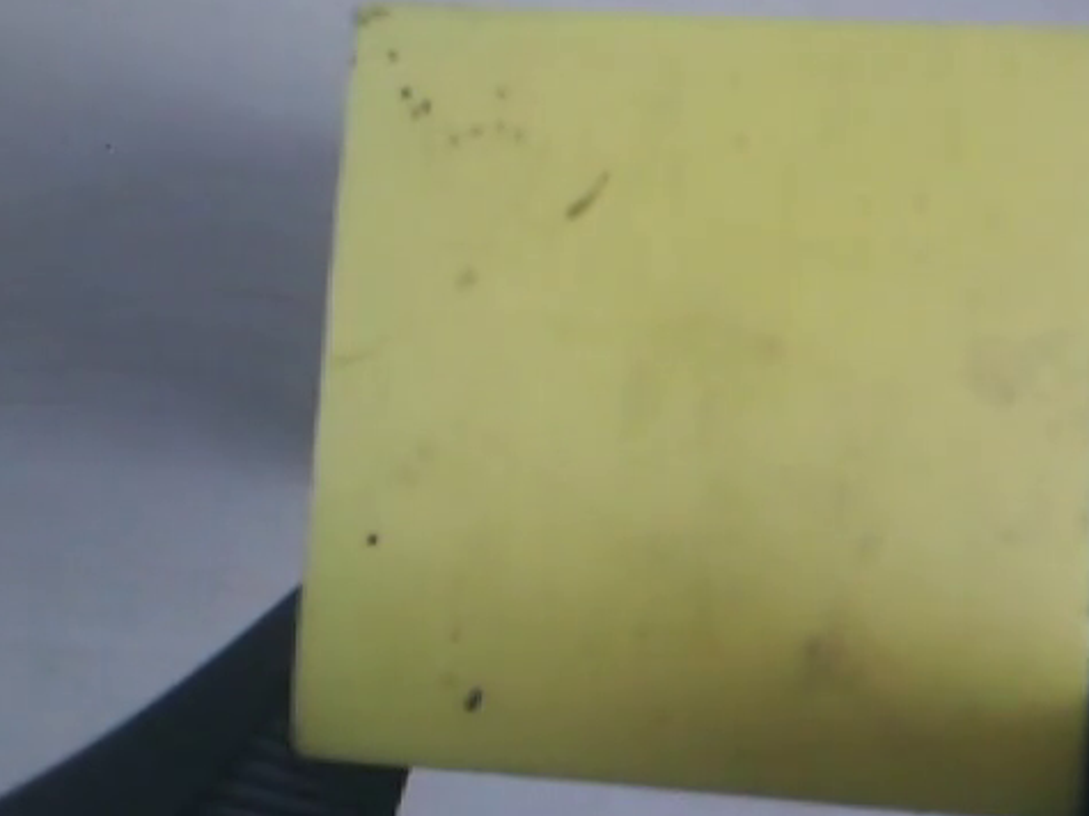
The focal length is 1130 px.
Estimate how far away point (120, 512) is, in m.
0.247
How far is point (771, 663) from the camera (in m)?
0.081
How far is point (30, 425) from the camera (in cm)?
25.0
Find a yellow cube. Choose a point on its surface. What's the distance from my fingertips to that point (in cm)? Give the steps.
Where the fingertips would meet: at (699, 621), depth ≈ 12.0 cm
Yellow cube: at (702, 406), depth ≈ 8.3 cm
Forward = object depth − fingertip depth = 8.3 − 12.0 = -3.7 cm
Right of the fingertips ≈ 0.0 cm
Down from the fingertips ≈ -2.6 cm
Total distance = √(forward² + right² + down²) = √((-3.7)² + 0.0² + (-2.6)²) = 4.5 cm
